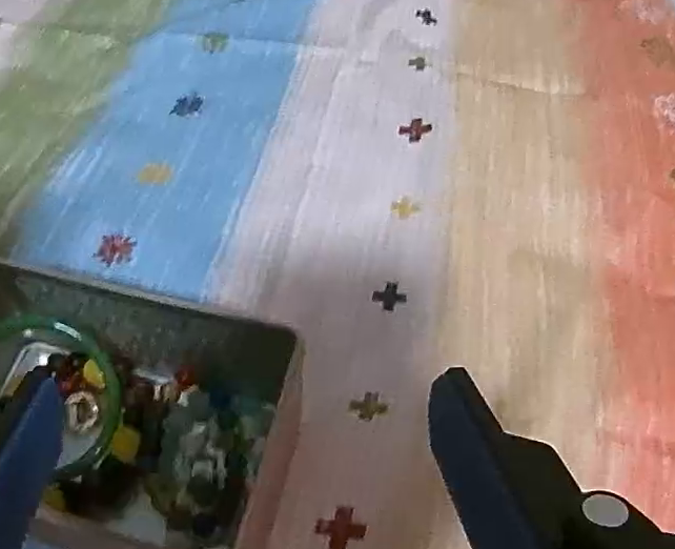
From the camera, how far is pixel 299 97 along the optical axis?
0.390 metres

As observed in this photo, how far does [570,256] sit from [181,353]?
8.10 inches

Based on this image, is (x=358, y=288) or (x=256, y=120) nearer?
(x=358, y=288)

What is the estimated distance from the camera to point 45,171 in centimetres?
35.0

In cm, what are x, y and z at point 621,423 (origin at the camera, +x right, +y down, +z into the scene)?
(13.4, 7.0, 27.7)

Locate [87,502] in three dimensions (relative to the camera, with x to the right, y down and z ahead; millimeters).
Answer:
(-102, 98, 246)

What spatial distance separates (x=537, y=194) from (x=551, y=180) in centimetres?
1.5

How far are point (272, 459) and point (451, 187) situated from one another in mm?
195

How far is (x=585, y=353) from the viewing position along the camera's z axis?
299mm

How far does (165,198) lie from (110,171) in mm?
41

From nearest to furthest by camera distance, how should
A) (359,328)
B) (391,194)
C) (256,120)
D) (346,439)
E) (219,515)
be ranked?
(219,515) → (346,439) → (359,328) → (391,194) → (256,120)

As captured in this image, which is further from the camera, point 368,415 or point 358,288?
point 358,288

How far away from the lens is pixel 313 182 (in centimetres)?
35.2

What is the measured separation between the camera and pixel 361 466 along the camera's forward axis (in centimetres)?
26.4

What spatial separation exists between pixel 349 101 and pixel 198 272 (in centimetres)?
14.8

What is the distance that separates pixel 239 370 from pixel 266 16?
0.285 meters

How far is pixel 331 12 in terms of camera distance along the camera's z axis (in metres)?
0.440

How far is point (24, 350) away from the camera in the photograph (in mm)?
274

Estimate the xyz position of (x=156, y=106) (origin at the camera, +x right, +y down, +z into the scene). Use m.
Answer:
(-0.113, -0.105, 0.385)

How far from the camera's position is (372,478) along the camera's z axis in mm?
261

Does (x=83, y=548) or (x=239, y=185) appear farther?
(x=239, y=185)

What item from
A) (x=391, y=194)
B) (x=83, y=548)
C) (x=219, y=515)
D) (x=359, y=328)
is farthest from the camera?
(x=391, y=194)

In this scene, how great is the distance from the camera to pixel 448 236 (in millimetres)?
334
